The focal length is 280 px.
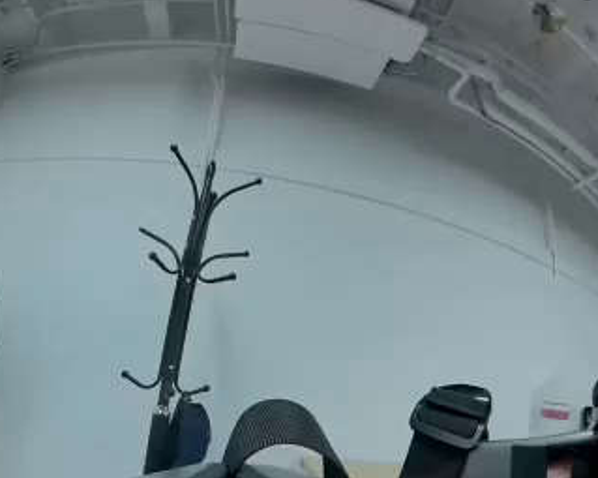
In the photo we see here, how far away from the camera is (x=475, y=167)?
92.78 inches

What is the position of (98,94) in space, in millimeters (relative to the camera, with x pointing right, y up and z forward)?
(-1365, 1168, 1772)

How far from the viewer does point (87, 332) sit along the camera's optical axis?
1.120 metres

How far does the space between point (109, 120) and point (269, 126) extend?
1.070m

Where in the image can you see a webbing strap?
[274, 424]

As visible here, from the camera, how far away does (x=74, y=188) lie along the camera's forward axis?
1.439m

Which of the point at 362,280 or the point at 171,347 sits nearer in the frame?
the point at 171,347

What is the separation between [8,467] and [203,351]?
1.371m

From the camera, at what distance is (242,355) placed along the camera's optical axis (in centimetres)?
128.6

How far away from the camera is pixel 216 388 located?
3.864 feet

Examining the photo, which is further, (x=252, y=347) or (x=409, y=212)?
(x=409, y=212)

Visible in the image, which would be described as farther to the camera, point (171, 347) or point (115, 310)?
point (115, 310)

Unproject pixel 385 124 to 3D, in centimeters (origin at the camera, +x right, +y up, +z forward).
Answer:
(65.6, 86.9, 223.4)

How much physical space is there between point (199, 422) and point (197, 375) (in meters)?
0.565

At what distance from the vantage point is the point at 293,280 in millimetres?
1530

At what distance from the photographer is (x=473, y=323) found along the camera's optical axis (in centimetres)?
177.4

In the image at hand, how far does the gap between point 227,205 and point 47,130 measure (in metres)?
1.469

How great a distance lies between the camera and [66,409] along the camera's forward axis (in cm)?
92.5
